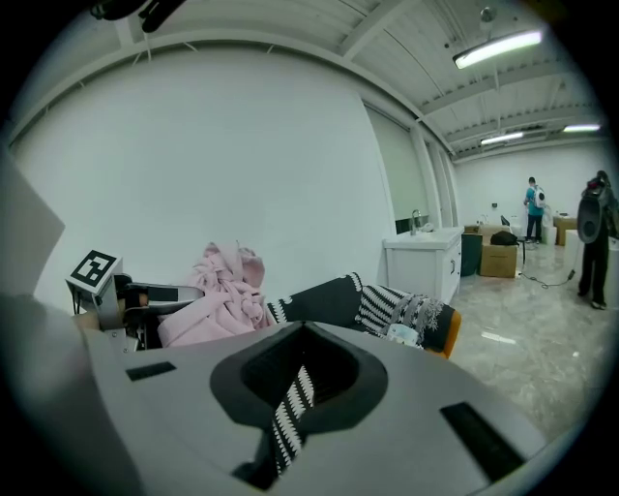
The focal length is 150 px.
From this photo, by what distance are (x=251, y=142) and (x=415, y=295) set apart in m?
1.198

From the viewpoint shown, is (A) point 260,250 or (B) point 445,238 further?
(B) point 445,238

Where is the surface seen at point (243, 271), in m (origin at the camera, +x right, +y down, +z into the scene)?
(-0.123, 0.044, 0.260)

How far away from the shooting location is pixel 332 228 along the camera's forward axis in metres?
0.906

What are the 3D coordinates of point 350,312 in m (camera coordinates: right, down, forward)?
(0.257, 0.394, 0.839)

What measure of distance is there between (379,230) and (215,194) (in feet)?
3.769

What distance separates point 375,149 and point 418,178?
1.365 m

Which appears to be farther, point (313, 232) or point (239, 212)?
point (313, 232)

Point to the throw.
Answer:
(285, 418)

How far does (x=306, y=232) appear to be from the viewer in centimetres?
82.6

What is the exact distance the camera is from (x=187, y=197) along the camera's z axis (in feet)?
1.808

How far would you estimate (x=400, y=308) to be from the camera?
0.641 m

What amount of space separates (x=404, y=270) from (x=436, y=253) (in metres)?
0.290

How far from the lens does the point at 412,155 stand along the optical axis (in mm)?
1849

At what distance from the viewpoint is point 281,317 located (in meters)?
0.680

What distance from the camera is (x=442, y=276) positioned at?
76.6 centimetres

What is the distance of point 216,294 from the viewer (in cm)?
19.0

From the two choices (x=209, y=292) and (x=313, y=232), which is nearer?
(x=209, y=292)
